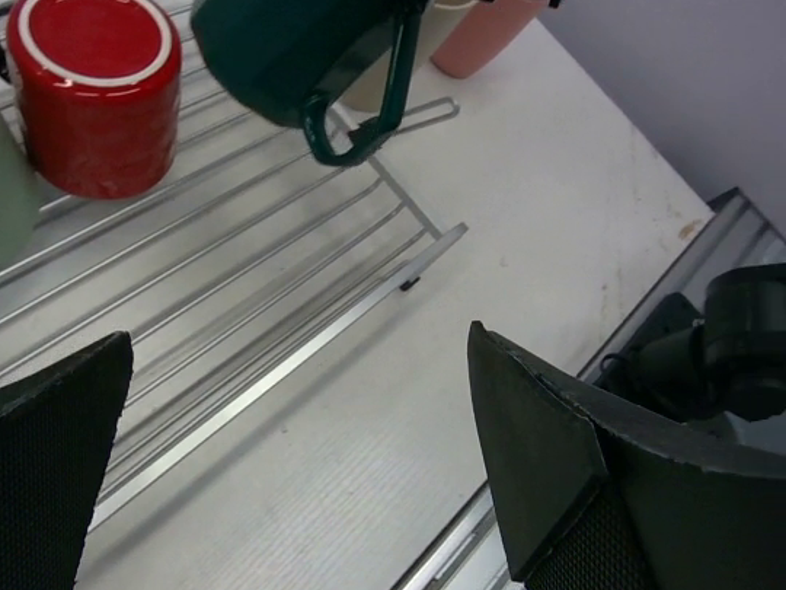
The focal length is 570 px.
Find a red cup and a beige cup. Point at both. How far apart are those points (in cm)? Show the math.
Red cup: at (92, 69), depth ≈ 26.5 cm
Beige cup: at (444, 13), depth ≈ 38.2 cm
Offset in the image plane ≈ 20.6 cm
Depth offset = 38.2 - 26.5 = 11.7 cm
Total distance = √(offset in the image plane² + depth offset²) = √(20.6² + 11.7²) = 23.7 cm
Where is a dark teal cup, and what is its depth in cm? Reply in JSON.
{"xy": [288, 25], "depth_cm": 23.1}
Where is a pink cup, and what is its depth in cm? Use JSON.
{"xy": [489, 28], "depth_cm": 48.7}
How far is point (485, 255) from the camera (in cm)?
47.3
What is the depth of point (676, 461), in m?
0.066
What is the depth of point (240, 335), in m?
0.376
